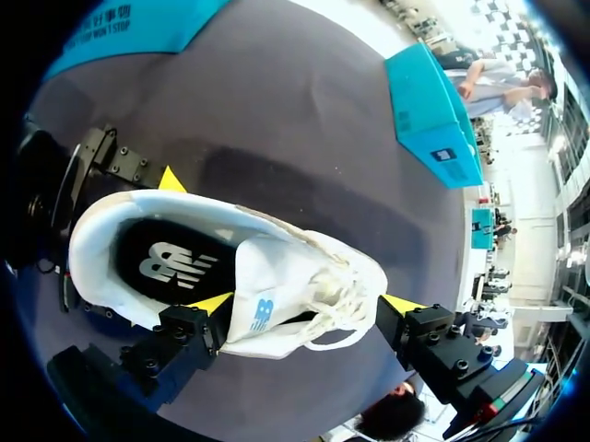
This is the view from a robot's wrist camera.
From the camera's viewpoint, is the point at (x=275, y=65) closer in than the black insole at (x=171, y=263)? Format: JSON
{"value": false}
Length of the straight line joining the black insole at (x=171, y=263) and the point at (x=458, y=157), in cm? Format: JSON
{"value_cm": 53.0}
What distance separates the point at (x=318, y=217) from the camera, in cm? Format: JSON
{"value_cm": 23.2}
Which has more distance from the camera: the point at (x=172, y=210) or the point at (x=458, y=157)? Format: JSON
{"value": "point at (x=458, y=157)"}
